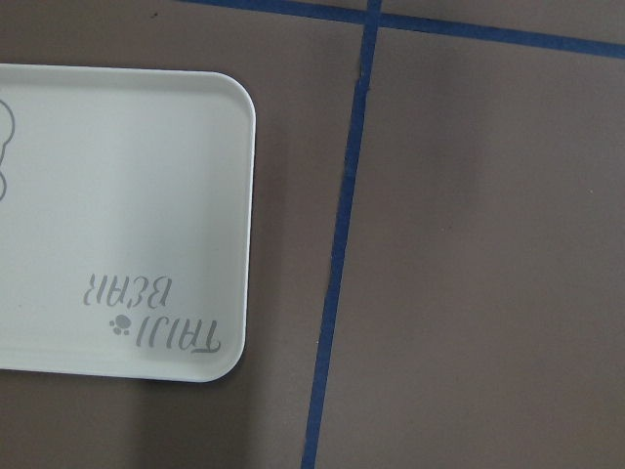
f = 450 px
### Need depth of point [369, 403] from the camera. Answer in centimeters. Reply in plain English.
The depth is 34.1 centimetres.

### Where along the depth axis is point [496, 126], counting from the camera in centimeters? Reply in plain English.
Approximately 33.3 centimetres.

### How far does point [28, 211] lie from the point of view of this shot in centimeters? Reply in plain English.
Somewhere near 34.0 centimetres.

